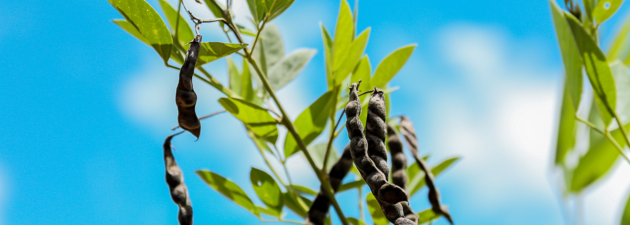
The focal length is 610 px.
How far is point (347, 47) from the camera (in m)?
0.30
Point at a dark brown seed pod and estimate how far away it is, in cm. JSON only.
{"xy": [188, 91], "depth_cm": 22.2}
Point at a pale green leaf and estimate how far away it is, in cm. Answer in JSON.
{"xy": [310, 123], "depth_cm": 29.3}
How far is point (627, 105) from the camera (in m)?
0.30
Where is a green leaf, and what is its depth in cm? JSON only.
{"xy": [595, 66], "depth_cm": 28.6}
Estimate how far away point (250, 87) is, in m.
0.34
